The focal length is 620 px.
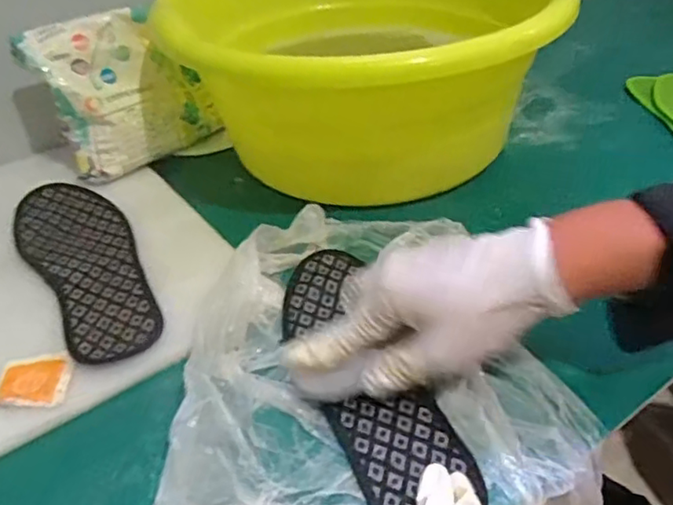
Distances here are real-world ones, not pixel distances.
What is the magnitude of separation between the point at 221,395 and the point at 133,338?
0.327 ft

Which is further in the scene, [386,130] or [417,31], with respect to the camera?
[417,31]

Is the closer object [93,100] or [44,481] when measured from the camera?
[44,481]

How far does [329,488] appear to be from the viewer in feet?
1.199

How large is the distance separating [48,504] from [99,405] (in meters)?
0.068

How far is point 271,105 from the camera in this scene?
48.9cm

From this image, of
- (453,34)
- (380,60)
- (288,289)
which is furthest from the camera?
(453,34)

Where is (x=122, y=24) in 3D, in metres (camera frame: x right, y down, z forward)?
(-0.207, -0.222, 0.603)

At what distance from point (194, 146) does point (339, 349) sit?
1.256 ft

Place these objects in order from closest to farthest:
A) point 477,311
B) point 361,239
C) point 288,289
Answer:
point 477,311 < point 288,289 < point 361,239

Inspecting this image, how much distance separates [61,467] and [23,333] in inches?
4.76

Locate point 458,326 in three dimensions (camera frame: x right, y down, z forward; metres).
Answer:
(0.069, 0.042, 0.351)

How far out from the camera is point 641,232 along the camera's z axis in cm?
34.1

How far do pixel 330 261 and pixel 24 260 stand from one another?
0.258 m

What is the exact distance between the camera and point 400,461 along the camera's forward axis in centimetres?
37.2

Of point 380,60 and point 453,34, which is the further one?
point 453,34

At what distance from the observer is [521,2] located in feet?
2.168

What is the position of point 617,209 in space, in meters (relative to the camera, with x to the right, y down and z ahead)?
(0.165, -0.025, 0.355)

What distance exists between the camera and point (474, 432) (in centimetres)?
38.7

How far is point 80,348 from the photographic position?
1.492ft

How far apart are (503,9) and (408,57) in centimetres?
30.7

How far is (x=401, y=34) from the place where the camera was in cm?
75.6

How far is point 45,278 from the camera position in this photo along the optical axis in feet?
1.705
